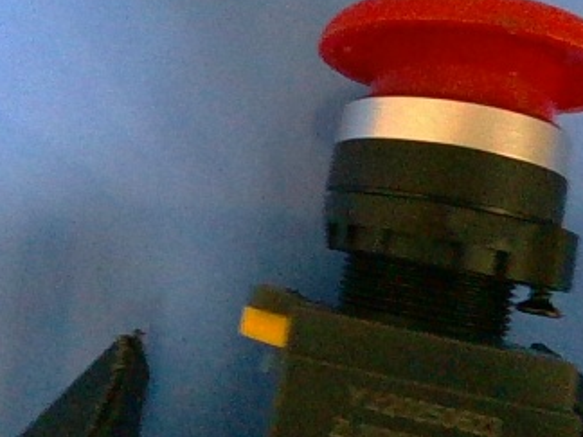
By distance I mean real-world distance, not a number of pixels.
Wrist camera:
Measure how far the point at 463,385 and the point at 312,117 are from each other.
5.5 centimetres
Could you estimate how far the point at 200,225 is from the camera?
11.3 centimetres
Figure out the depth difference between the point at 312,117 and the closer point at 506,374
4.0 centimetres
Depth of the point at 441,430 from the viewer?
7.5 centimetres
